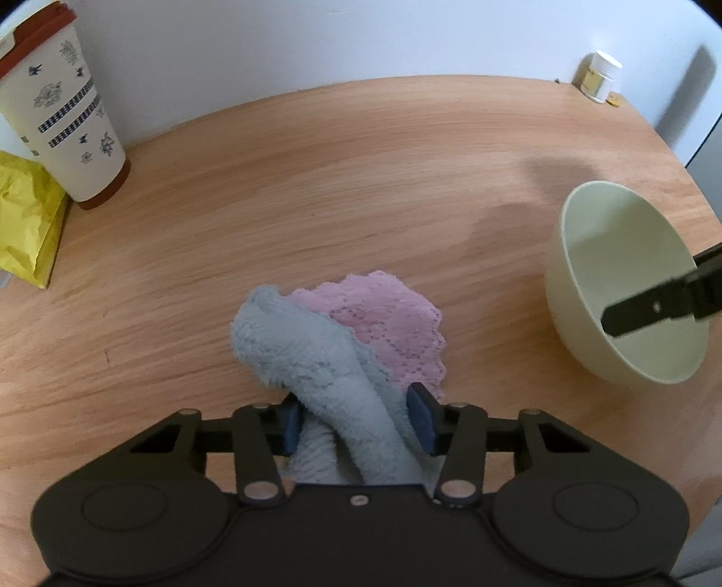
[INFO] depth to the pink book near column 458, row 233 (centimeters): No pink book in this image
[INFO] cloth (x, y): column 315, row 356
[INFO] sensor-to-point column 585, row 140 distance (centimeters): 27
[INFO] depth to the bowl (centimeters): 17
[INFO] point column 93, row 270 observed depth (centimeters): 20
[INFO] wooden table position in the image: column 315, row 180
